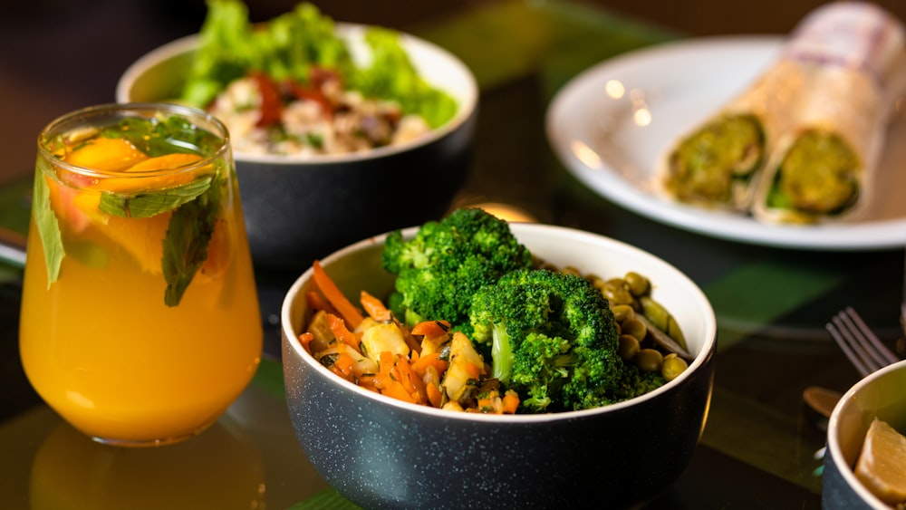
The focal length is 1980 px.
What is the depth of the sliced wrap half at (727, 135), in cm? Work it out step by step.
Edge pixels: (782, 56), (707, 208)
Real size ≈ 8.9 cm
Size in the image = √((782 − 707)² + (208 − 56)²) = 169 px
Depth = focal length × real size ÷ size in the image = 1980 × 8.9 ÷ 169 = 104.3 cm
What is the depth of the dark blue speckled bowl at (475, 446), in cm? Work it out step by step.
Edge pixels: (283, 365), (713, 365)
Real size ≈ 14.8 cm
Size in the image = 713 − 283 = 430 px
Depth = focal length × real size ÷ size in the image = 1980 × 14.8 ÷ 430 = 68.1 cm
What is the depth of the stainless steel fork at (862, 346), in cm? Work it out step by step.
Edge pixels: (836, 314), (881, 368)
Real size ≈ 2.9 cm
Size in the image = √((881 − 836)² + (368 − 314)²) = 70 px
Depth = focal length × real size ÷ size in the image = 1980 × 2.9 ÷ 70 = 82.0 cm
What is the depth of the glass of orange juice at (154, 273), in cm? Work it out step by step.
Edge pixels: (139, 103), (139, 445)
Real size ≈ 12.7 cm
Size in the image = 445 − 103 = 342 px
Depth = focal length × real size ÷ size in the image = 1980 × 12.7 ÷ 342 = 73.5 cm
